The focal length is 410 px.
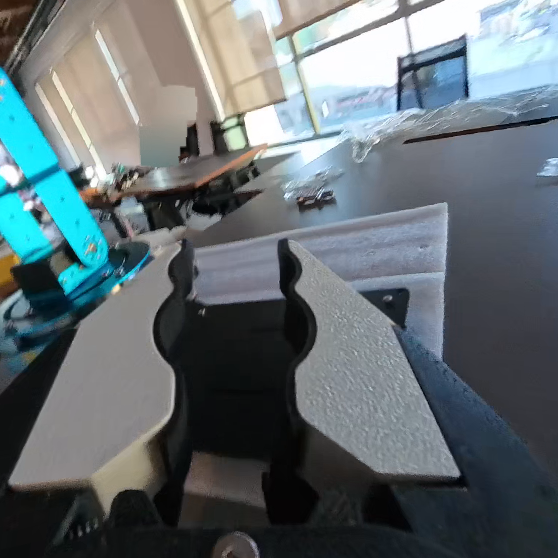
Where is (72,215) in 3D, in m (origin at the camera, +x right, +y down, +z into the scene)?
(-0.133, -0.041, 0.246)

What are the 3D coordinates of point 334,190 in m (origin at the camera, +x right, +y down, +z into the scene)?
(0.065, -0.111, 0.513)

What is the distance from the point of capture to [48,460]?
6.2 cm

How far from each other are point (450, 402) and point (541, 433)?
0.117 m

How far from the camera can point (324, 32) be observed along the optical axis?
3946 millimetres

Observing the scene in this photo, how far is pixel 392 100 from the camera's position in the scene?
3.914 meters

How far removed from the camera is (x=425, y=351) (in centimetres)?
9.0

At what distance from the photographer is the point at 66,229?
24.2cm

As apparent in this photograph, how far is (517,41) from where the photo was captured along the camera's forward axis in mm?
3113

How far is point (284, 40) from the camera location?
421.2cm

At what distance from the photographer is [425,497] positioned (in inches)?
2.49

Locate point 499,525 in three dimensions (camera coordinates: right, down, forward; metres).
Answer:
(0.031, 0.035, 0.061)

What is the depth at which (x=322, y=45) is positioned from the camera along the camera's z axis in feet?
13.182
